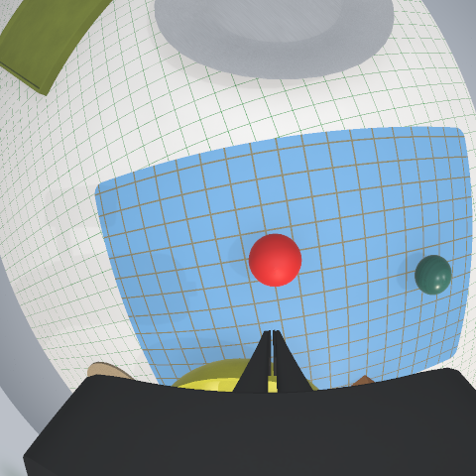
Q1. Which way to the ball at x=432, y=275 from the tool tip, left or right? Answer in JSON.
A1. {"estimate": "right"}

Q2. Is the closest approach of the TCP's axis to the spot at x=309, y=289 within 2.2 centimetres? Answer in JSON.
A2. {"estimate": false}

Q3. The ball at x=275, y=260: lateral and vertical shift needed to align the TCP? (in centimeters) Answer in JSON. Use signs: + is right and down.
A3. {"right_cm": 0.3, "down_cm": -1.8}

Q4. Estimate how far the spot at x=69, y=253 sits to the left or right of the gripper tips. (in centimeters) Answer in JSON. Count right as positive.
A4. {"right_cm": -22.8}

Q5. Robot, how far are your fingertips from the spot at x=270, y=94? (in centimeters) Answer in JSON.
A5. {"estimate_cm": 19.2}

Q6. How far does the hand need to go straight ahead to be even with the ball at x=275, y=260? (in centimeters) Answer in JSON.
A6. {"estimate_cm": 7.1}

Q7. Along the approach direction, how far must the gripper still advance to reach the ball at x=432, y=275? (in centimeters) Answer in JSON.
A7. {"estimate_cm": 8.0}

